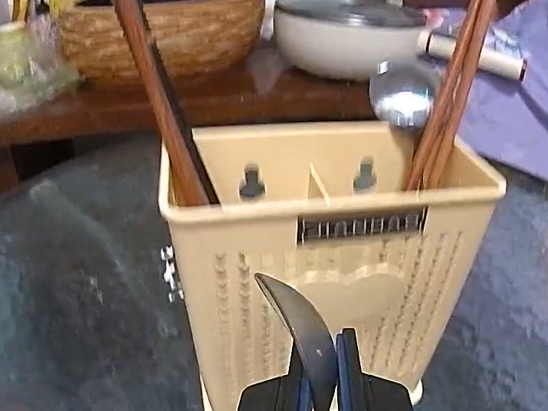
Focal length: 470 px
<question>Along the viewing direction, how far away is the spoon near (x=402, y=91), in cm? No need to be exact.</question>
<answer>24 cm</answer>
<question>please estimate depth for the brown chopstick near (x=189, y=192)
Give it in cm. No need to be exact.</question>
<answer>20 cm</answer>
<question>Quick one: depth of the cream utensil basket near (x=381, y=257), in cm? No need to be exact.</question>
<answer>19 cm</answer>
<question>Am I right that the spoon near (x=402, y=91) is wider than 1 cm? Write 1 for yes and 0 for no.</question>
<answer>1</answer>
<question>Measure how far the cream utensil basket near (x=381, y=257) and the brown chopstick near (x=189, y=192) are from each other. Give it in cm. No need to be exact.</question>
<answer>9 cm</answer>
